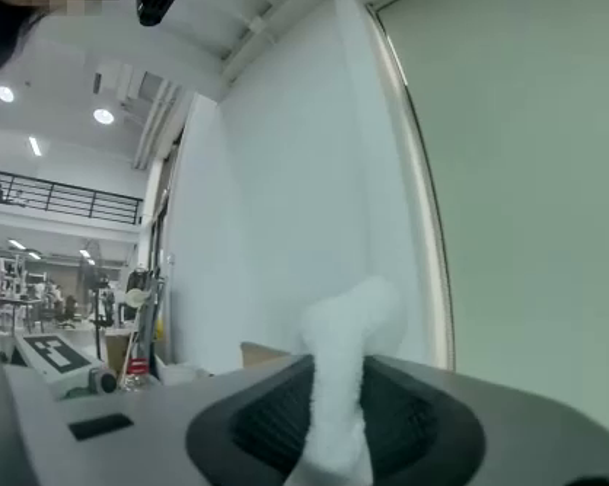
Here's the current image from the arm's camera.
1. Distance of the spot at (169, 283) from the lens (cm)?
183.0 cm
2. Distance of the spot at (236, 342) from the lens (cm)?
86.8 cm
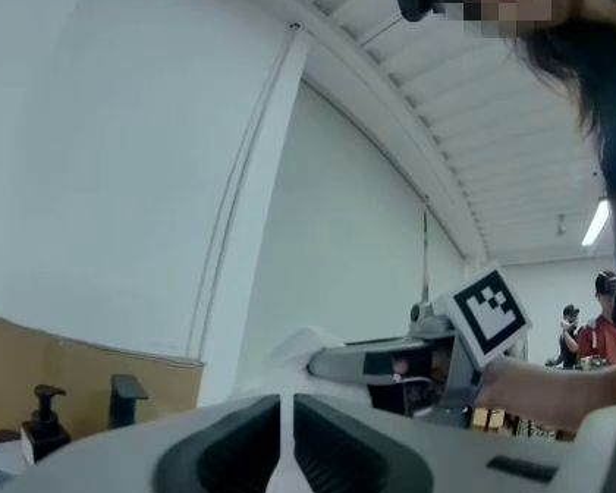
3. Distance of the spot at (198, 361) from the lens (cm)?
39.6 cm
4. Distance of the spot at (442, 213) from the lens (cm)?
231.5 cm
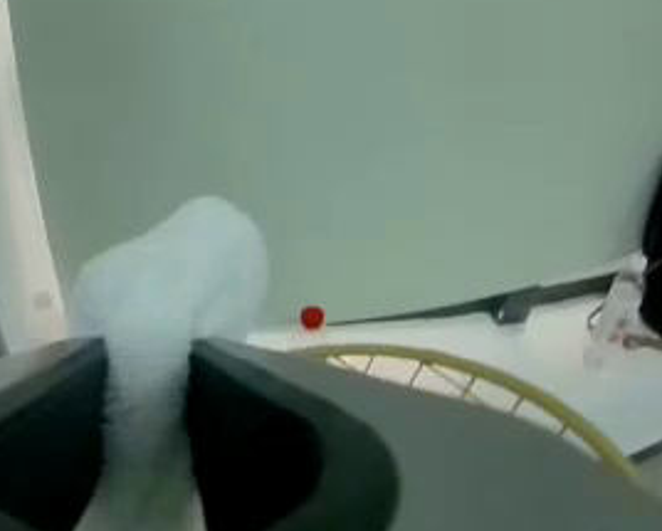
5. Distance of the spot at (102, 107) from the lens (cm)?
42.8 cm
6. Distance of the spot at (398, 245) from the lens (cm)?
68.8 cm
